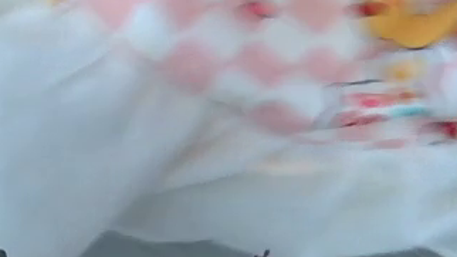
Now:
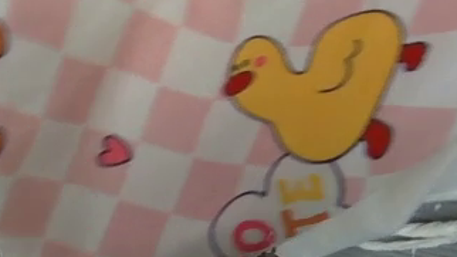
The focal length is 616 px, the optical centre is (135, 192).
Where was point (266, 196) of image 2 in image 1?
moved
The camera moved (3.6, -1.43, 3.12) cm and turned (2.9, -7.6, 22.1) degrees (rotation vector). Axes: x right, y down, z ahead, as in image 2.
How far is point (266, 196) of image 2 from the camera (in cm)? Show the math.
Same point in image 1: it moved, so can't triangulate
Depth ≈ 14.6 cm
